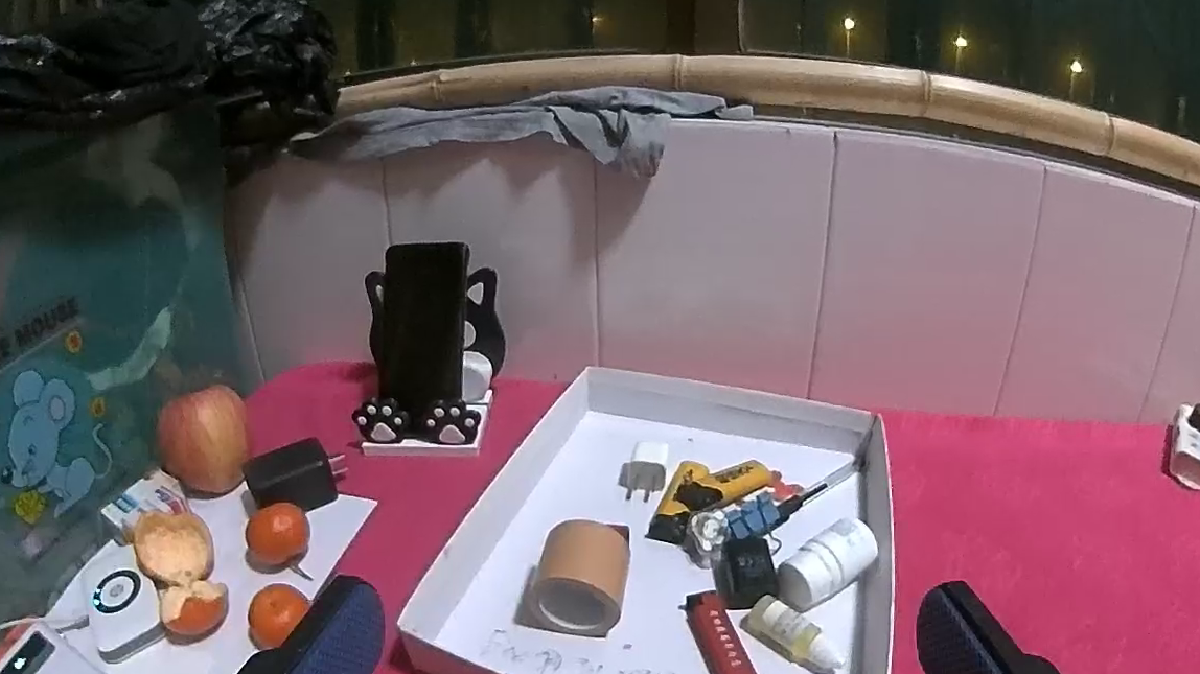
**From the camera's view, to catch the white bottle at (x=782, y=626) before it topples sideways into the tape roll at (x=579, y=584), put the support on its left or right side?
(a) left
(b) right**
(a) left

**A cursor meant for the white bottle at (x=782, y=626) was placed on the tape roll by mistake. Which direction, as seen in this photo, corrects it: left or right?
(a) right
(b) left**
(a) right

